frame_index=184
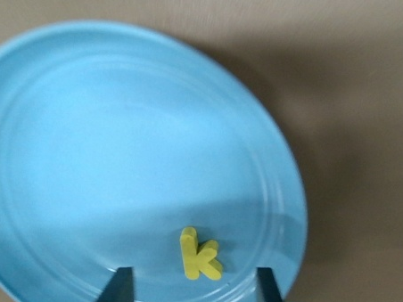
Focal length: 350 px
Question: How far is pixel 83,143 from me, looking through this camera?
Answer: 19.0 centimetres

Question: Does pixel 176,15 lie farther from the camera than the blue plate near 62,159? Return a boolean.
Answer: false

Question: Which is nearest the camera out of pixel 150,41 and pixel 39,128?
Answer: pixel 150,41

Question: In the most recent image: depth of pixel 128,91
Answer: 17.2 centimetres

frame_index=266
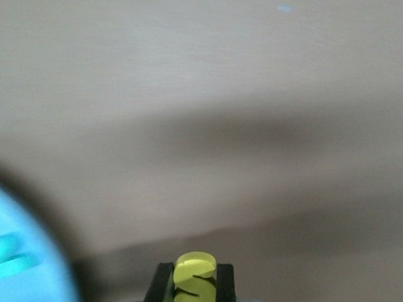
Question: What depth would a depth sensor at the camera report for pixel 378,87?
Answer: 17.5 centimetres

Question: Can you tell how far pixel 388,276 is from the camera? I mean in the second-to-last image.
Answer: 19.1 centimetres

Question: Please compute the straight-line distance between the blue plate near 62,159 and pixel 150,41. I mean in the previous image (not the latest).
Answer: 9.0 centimetres

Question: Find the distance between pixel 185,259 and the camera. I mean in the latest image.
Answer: 14.8 centimetres

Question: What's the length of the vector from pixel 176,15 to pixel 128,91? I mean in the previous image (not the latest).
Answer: 4.3 centimetres

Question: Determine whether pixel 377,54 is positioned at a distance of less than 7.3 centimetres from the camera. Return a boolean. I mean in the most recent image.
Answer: false

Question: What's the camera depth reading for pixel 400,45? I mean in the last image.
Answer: 17.1 centimetres

